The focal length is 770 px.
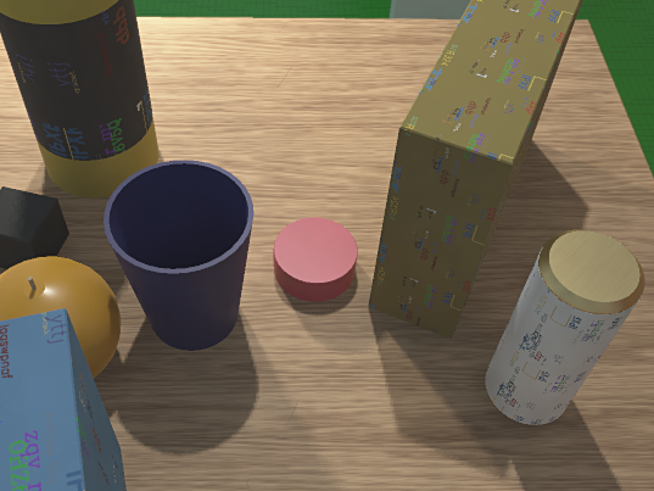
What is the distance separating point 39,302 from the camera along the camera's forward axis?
1.400ft

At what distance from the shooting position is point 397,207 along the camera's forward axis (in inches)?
17.47

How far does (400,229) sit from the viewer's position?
457mm

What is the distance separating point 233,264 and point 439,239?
4.72 inches

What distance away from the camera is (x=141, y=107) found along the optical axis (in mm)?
547

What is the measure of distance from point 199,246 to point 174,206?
3.9 cm

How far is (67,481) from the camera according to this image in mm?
288

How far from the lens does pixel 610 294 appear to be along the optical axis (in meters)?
0.381

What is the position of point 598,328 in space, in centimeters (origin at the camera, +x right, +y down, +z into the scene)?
(13.6, 4.2, 38.9)

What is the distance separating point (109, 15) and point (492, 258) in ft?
1.016

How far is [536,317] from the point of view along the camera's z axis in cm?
40.6

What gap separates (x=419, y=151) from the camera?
40.5 centimetres

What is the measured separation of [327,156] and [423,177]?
0.210 m

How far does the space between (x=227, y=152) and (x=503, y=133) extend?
27.5cm

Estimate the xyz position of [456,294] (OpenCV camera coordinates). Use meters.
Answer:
(0.080, 0.030, 0.479)

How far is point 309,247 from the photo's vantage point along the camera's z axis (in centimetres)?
53.1

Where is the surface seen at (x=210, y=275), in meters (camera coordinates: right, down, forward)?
(-0.065, 0.017, 0.425)
